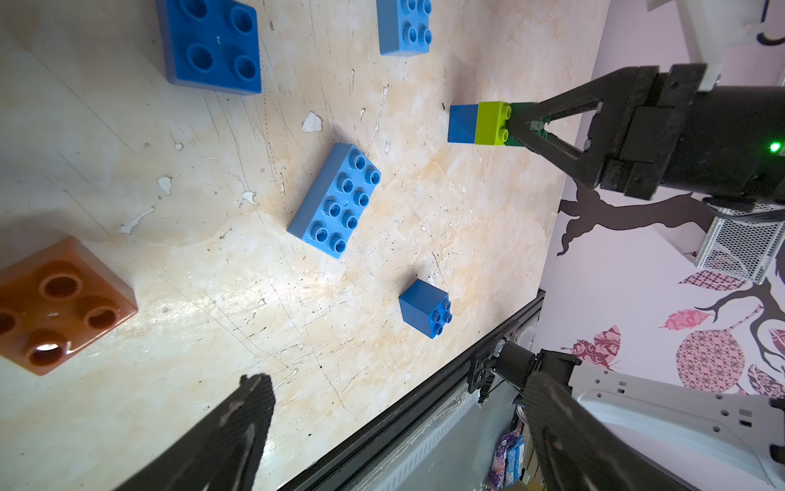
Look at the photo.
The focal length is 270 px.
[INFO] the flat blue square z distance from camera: 108 mm
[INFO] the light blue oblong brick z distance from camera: 168 mm
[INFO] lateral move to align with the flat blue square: left: 72 mm
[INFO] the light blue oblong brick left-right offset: left: 37 mm
